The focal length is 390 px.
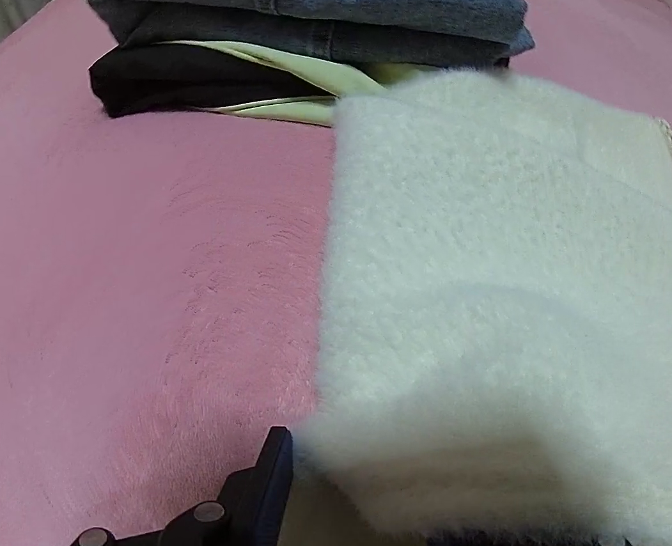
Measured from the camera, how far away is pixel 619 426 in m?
0.100

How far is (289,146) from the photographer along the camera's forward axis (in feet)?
0.604

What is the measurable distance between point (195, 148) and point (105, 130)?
0.082 m

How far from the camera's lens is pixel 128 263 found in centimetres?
15.3

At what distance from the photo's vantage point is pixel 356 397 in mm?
107

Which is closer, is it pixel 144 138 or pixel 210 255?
pixel 210 255

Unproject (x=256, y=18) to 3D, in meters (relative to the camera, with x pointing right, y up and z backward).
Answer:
(-0.043, 0.140, -0.178)

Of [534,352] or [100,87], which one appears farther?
[100,87]

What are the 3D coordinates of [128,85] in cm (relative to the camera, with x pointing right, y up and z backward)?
(-12.6, 12.1, -19.9)

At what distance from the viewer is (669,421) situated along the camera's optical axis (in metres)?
0.101

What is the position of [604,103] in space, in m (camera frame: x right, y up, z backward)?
(0.207, 0.146, -0.238)

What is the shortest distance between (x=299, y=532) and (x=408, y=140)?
0.154 m

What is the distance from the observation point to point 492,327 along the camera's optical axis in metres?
0.118

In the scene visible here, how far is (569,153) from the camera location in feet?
0.547

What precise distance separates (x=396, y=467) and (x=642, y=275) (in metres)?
0.140

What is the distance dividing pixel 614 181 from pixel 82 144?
1.015 ft

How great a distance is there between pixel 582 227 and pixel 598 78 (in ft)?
0.766

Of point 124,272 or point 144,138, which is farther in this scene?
point 144,138

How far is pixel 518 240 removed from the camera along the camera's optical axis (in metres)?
0.141

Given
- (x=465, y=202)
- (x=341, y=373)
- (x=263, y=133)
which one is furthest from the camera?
(x=263, y=133)

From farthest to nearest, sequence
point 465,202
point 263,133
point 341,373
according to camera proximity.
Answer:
point 263,133
point 465,202
point 341,373

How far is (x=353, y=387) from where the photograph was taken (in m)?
0.109

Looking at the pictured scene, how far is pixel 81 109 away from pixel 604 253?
0.336 meters
